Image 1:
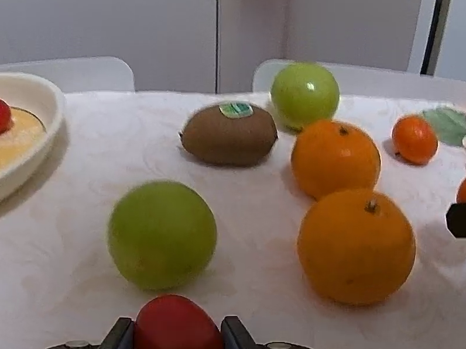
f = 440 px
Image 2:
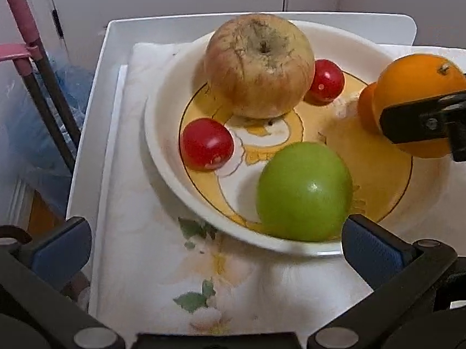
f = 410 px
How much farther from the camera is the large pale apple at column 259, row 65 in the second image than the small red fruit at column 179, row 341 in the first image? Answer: 11.1 cm.
